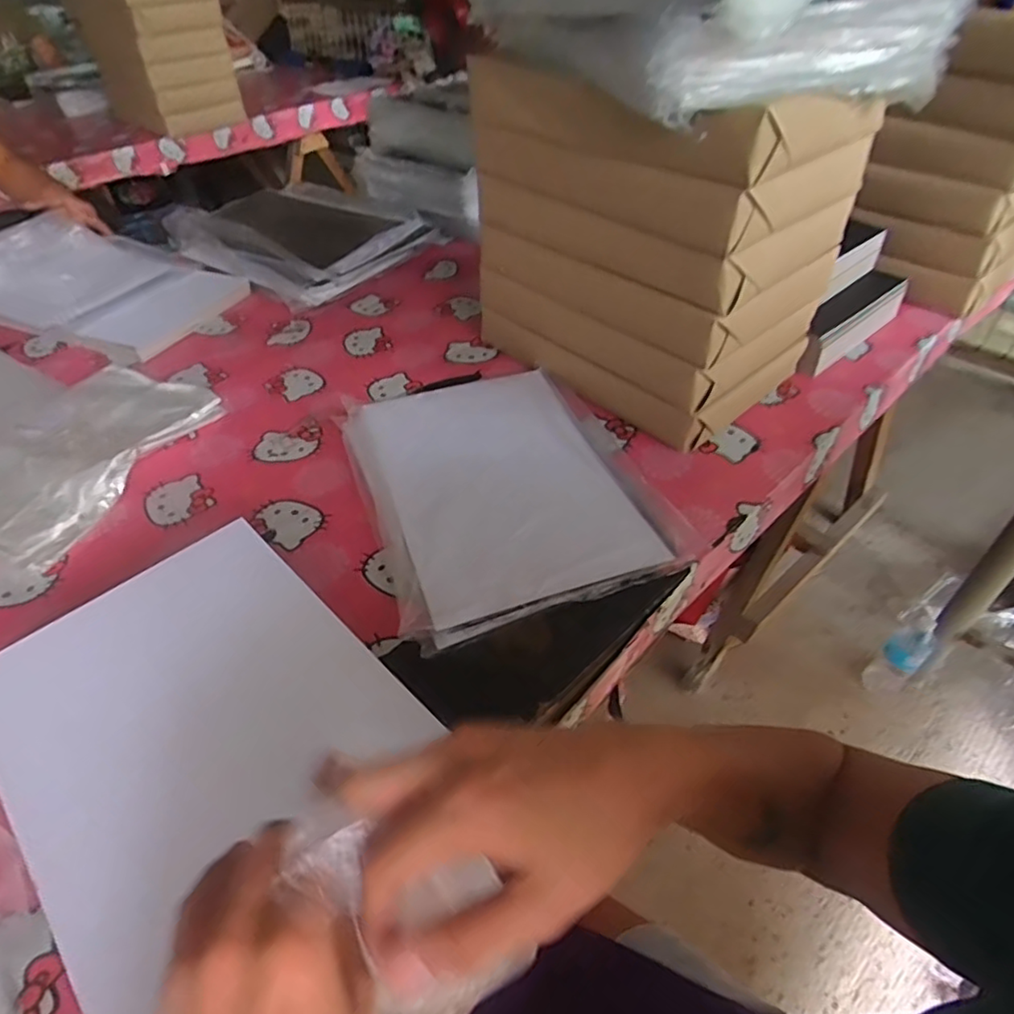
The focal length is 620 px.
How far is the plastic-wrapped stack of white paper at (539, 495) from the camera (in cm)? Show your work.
Opposite edges: (400, 619), (692, 534)
Real span ~ 35.5 cm
Span in the image = sqrt((692 - 400)**2 + (619 - 534)**2) = 304 px
Distance = focal length * real span / span in the image = 620 * 35.5 / 304 = 72.4 cm
